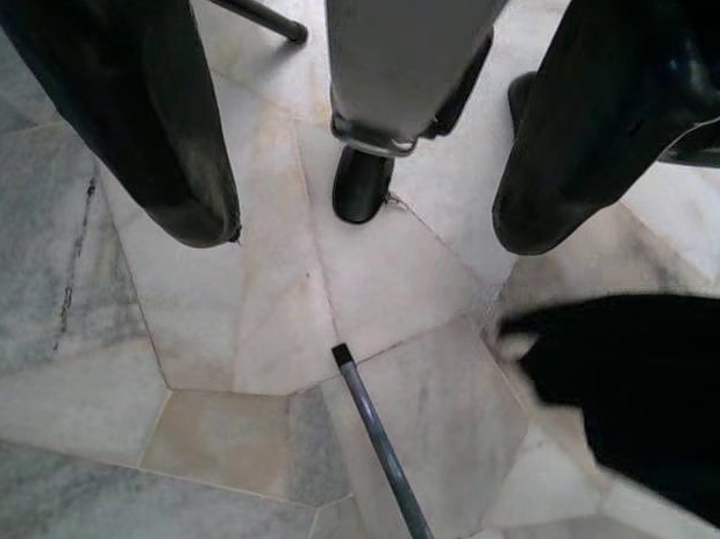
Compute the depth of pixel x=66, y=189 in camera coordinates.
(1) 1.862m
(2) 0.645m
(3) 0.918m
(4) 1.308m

(2) 0.645m

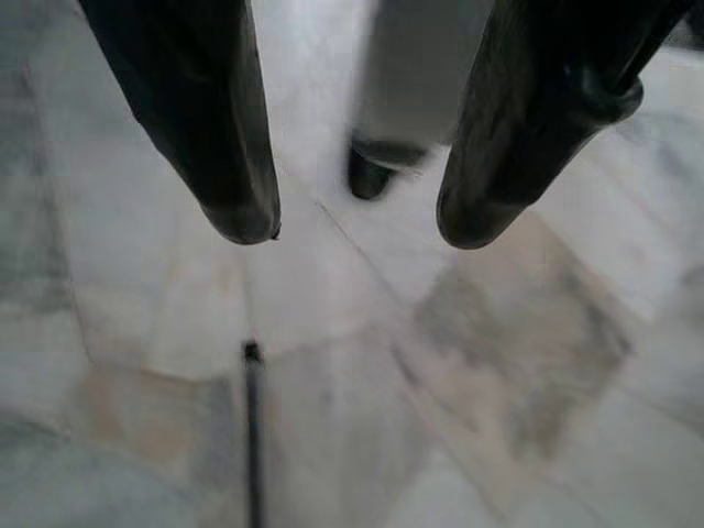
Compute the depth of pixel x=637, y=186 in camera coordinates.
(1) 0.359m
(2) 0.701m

(2) 0.701m

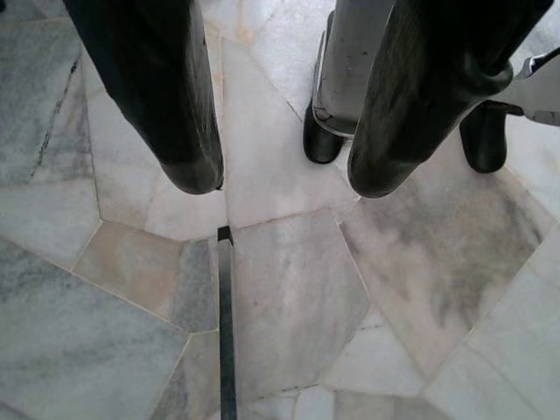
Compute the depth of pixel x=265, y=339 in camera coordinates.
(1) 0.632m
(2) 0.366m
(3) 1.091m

(1) 0.632m

